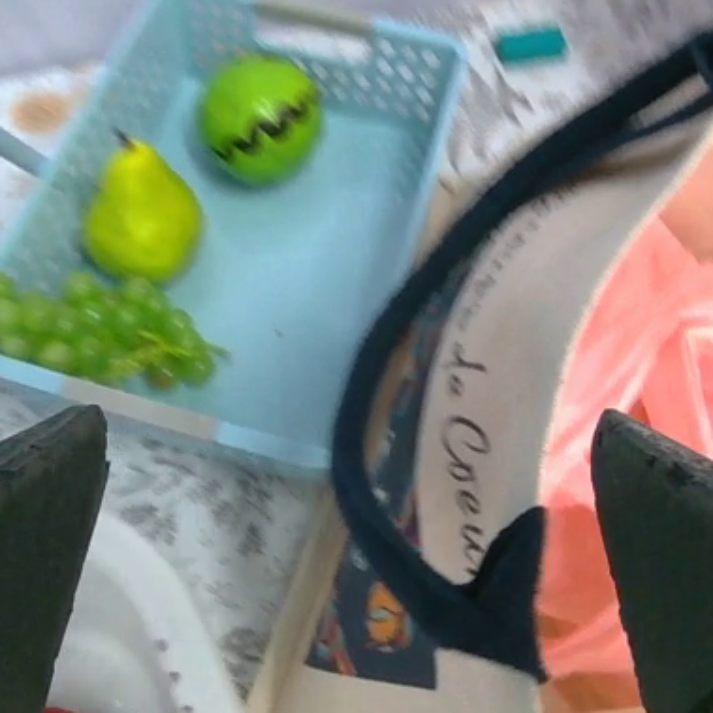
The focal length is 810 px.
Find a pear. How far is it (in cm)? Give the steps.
Pixel: (142, 207)
Opposite edges: (123, 276), (167, 165)
Span in pixels = sqrt((167 - 123)^2 + (276 - 165)^2) = 119 px
True span: about 6.9 cm
Depth = focal length * true span / span in pixels = 810 * 6.9 / 119 = 47.0 cm
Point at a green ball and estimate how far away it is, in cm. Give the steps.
Pixel: (260, 115)
Opposite edges: (217, 161), (306, 72)
Span in pixels = sqrt((306 - 217)^2 + (161 - 72)^2) = 126 px
True span: about 7.8 cm
Depth = focal length * true span / span in pixels = 810 * 7.8 / 126 = 50.1 cm
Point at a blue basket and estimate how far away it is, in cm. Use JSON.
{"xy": [352, 269], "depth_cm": 52.2}
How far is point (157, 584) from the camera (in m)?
0.285
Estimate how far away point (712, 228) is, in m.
0.403
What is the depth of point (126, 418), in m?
0.391
